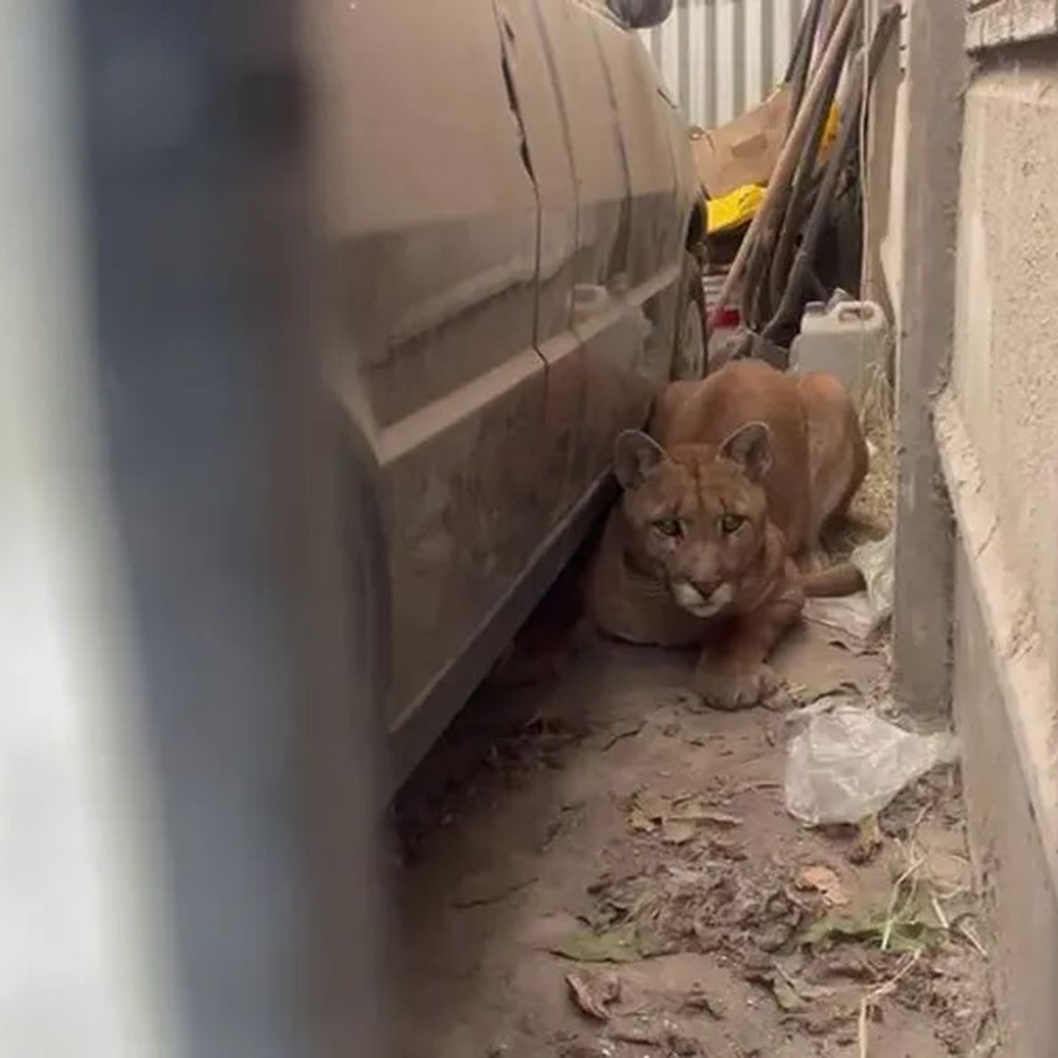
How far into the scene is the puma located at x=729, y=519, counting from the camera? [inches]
Around 130.1 inches.
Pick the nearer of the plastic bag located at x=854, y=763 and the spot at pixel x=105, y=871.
The spot at pixel x=105, y=871.
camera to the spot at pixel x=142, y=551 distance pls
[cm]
Around 151.7 centimeters.
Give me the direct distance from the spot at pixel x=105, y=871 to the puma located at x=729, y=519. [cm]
Around 189.1 centimeters.
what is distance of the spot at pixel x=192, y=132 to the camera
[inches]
Around 58.5 inches.
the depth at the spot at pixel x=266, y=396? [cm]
Around 149.7 centimeters.
